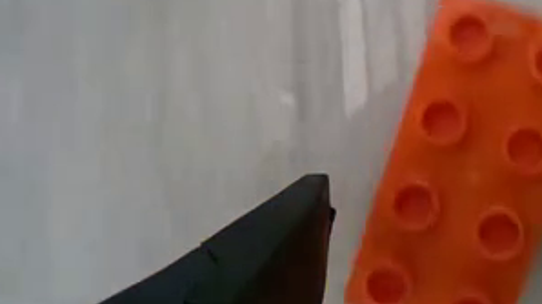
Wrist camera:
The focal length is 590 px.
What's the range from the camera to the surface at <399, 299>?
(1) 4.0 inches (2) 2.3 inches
1
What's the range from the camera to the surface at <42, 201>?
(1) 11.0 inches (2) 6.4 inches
2
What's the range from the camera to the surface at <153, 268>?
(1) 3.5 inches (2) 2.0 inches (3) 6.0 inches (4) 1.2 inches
3
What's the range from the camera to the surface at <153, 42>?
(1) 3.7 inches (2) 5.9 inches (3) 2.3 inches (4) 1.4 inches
2
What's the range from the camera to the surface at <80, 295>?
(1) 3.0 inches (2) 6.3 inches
2
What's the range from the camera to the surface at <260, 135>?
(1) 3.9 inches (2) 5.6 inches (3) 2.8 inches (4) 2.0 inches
2
